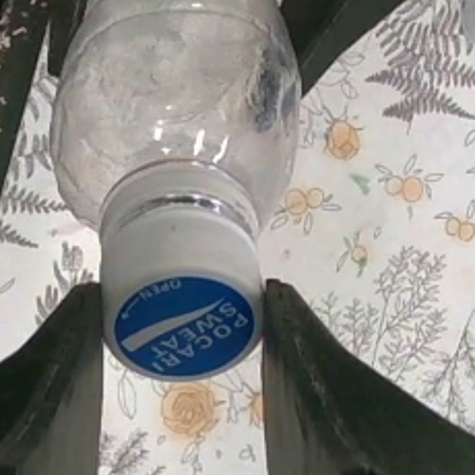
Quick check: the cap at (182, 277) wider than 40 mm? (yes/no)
No

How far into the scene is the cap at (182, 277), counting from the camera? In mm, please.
~136 mm

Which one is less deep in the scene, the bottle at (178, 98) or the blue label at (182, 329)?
The blue label

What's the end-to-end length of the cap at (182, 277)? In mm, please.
~42 mm

